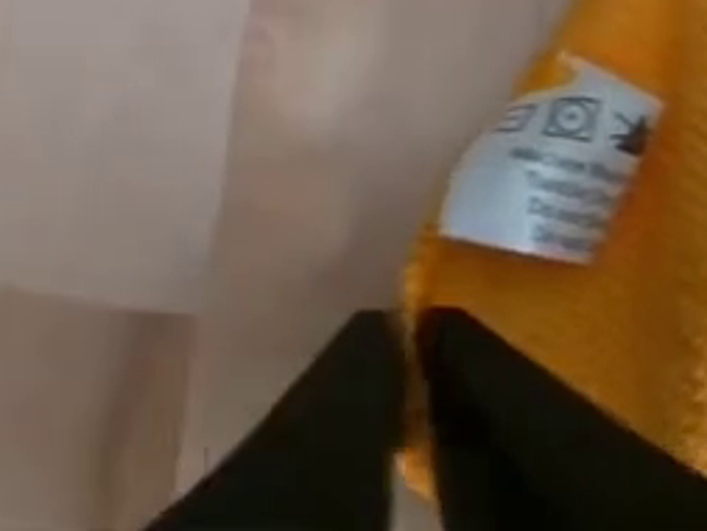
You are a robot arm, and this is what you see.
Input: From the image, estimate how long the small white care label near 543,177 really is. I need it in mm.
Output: 24 mm
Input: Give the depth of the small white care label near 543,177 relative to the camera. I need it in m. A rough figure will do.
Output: 0.10 m
